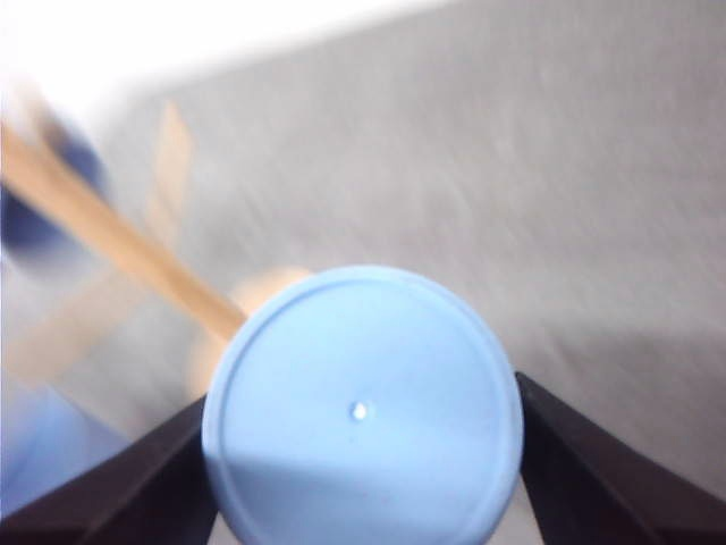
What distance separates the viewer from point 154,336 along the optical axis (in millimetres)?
514

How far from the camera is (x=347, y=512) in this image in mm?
87

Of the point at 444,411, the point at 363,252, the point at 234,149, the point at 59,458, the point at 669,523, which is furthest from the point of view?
the point at 234,149

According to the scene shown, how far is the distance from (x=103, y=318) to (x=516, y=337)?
46.5 cm

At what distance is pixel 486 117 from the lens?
18.63 inches

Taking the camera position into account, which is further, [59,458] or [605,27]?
[605,27]

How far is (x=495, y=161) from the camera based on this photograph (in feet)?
1.425

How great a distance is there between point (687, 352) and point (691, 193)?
115mm

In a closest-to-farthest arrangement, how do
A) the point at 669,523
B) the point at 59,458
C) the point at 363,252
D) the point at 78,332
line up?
the point at 669,523 < the point at 59,458 < the point at 363,252 < the point at 78,332

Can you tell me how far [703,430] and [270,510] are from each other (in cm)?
25.0

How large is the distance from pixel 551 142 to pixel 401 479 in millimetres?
385

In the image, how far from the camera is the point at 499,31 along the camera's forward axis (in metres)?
0.544

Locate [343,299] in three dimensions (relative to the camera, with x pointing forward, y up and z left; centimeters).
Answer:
(9.9, -0.5, 0.6)

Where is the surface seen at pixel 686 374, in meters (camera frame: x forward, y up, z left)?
(0.274, -0.055, -0.167)

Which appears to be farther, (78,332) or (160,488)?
(78,332)

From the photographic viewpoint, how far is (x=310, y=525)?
0.285 ft

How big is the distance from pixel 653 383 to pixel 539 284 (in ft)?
0.307

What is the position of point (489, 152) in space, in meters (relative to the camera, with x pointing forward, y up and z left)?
(0.445, 0.102, -0.101)

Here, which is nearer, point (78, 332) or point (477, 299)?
point (477, 299)

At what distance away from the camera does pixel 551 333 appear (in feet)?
1.058

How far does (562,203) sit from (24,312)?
0.675 metres

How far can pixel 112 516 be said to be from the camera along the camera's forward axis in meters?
0.071

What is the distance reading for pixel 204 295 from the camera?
13.64 inches
